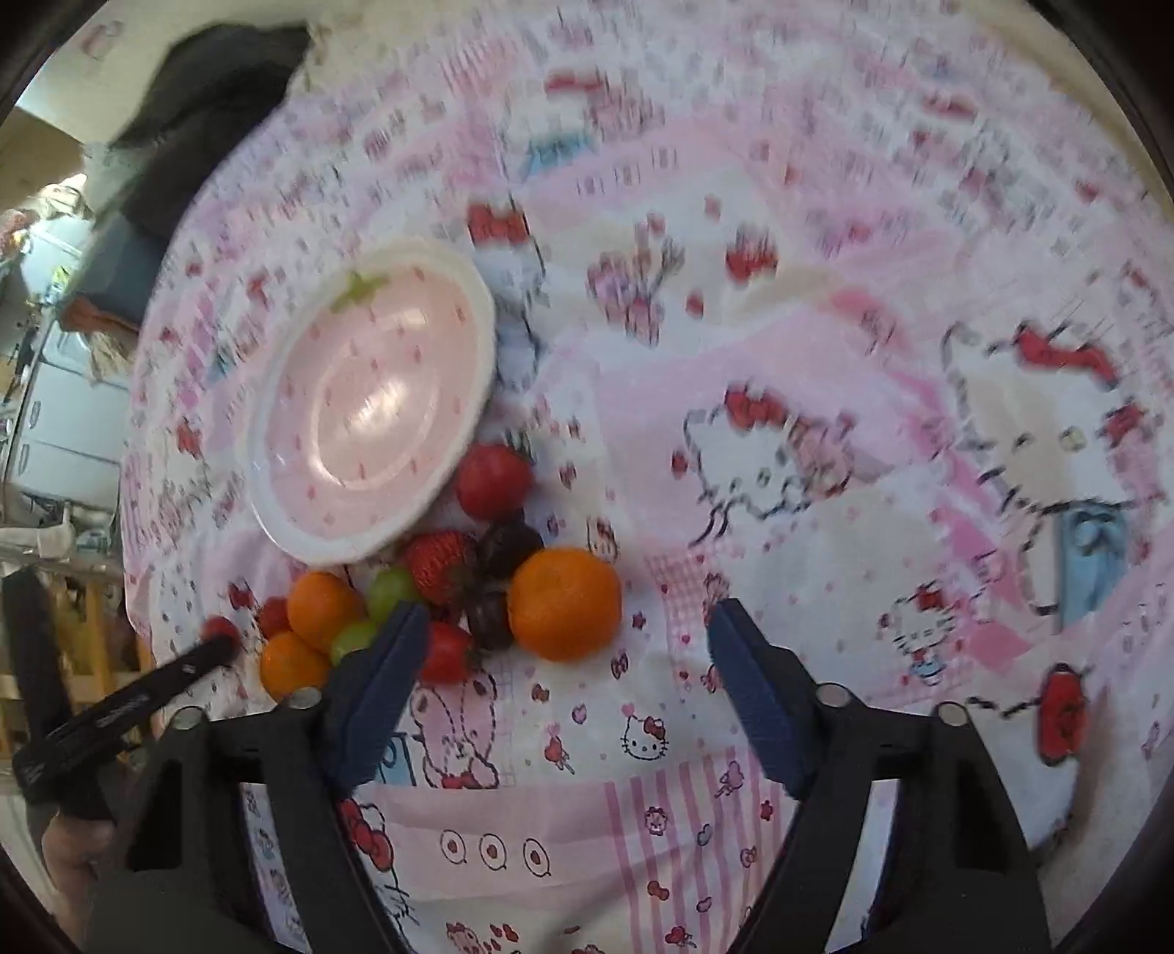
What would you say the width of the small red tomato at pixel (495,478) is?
3.2 cm.

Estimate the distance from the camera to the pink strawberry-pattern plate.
25.3 cm.

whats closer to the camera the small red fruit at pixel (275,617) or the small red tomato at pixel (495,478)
The small red tomato.

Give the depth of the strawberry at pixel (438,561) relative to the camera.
18.2 cm.

